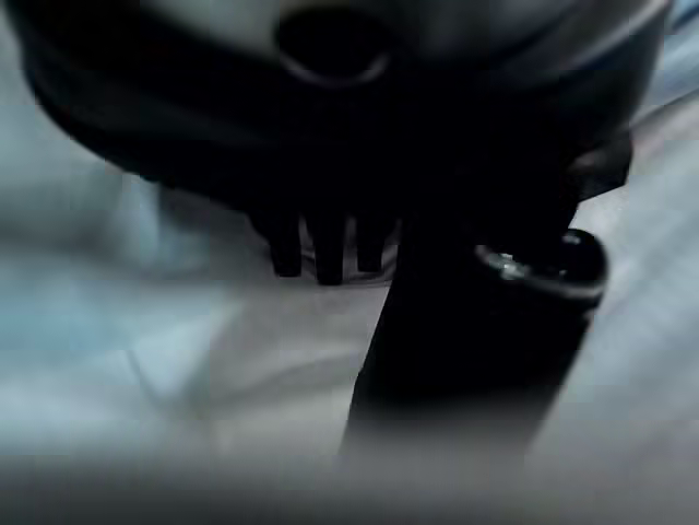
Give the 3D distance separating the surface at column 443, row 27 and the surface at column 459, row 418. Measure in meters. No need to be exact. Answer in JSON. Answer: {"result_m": 0.12}
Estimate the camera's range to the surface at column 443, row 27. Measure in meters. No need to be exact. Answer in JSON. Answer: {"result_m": 0.10}
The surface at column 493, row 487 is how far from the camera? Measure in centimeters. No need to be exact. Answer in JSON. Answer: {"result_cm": 10}
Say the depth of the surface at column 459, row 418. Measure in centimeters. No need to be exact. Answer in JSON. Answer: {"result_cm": 10}
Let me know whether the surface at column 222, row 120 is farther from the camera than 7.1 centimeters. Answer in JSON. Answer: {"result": true}
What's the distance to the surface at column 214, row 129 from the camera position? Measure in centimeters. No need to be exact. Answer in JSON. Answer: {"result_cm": 10}
